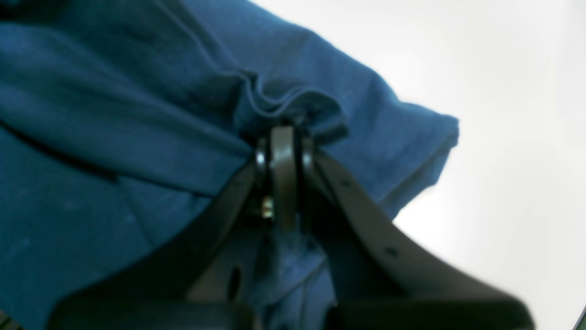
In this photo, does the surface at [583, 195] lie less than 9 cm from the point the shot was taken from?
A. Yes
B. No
B
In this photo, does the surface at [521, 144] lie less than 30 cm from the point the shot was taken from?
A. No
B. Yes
B
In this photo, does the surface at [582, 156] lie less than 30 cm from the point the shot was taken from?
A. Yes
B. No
A
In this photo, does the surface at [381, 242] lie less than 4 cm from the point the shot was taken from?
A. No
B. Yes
A
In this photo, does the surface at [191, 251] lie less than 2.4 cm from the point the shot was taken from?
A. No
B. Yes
A
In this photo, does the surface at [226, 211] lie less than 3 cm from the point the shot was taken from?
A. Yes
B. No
B
